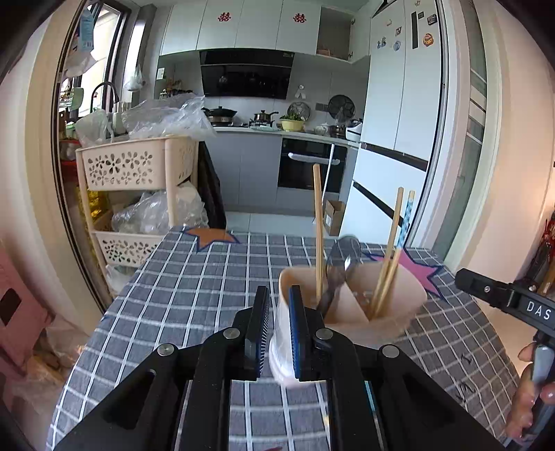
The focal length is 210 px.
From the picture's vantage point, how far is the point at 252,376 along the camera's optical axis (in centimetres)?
6.7

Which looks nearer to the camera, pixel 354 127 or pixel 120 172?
pixel 120 172

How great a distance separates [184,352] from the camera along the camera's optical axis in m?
0.07

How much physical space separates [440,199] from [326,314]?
0.52 metres

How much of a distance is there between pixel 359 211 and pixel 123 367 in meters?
1.39

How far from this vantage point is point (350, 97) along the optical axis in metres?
1.96

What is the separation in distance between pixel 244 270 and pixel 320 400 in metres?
0.27

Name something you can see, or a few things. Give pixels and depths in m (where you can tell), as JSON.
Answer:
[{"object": "metal spoon", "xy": [338, 274], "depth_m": 0.210}, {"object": "grey checked tablecloth", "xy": [194, 288], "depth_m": 0.345}, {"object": "beige utensil holder", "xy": [389, 309], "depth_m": 0.225}, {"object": "plain chopstick", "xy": [318, 222]}, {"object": "beige tiered basket rack", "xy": [138, 180], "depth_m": 0.497}]

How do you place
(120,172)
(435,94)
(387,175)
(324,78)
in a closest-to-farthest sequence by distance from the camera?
(120,172) < (435,94) < (387,175) < (324,78)

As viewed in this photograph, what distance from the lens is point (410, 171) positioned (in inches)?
31.22

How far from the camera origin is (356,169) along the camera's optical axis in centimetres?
136.7

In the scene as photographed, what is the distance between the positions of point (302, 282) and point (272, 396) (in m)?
0.14

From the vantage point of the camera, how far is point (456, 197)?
520mm

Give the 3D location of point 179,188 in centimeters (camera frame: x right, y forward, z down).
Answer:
(-29.8, 57.8, -14.5)

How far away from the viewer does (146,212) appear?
20.91 inches

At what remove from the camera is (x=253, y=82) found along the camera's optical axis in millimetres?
1742

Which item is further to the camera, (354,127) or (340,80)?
(340,80)

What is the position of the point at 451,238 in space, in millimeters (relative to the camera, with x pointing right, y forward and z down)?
(586, 560, 3)
